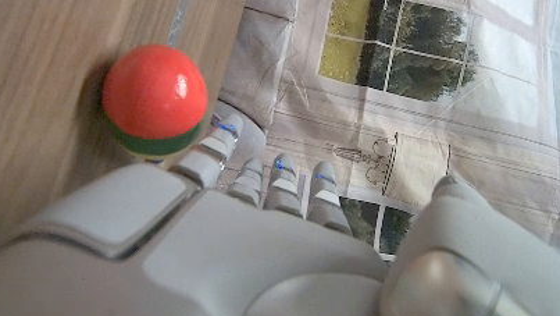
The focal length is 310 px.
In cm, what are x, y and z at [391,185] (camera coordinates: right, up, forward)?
(20.4, -4.5, 54.9)

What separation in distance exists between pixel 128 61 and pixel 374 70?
1.487 ft

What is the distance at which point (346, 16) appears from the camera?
536 mm

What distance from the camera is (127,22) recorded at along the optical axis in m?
0.188

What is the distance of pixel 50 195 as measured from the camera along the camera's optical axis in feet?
0.545

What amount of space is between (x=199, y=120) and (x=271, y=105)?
371mm

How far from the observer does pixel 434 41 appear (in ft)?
1.696

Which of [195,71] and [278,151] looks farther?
[278,151]

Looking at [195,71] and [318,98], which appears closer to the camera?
[195,71]

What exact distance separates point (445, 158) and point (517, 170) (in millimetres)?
127

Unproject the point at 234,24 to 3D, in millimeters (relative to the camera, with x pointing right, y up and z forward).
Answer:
(-70, 195, 482)

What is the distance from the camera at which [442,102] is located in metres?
0.528

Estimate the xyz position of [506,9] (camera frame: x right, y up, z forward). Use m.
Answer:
(0.424, 0.257, 0.531)

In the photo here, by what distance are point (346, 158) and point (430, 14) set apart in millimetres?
276

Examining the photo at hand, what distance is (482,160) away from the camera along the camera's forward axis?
529mm

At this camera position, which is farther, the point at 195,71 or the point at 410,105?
the point at 410,105

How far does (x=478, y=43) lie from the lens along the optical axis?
0.511 m

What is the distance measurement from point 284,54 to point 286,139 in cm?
13.9

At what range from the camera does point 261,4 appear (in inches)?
21.38

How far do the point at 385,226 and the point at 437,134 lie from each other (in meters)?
0.180

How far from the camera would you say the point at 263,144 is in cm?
54.5
